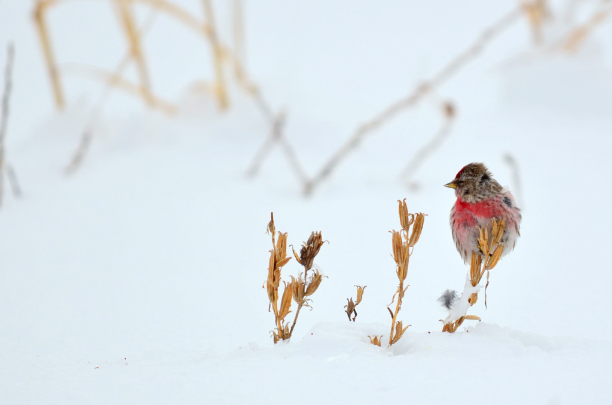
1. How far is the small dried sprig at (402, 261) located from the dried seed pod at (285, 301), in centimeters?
Roughly 9.6 centimeters
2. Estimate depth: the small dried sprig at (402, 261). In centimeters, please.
Roughly 53.5 centimeters
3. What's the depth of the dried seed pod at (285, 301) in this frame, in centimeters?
Roughly 53.9 centimeters
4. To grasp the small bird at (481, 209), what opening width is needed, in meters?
Roughly 0.055 meters
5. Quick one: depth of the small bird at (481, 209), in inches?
Roughly 22.3 inches
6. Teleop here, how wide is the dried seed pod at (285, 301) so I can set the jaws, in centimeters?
Roughly 0.8 centimeters
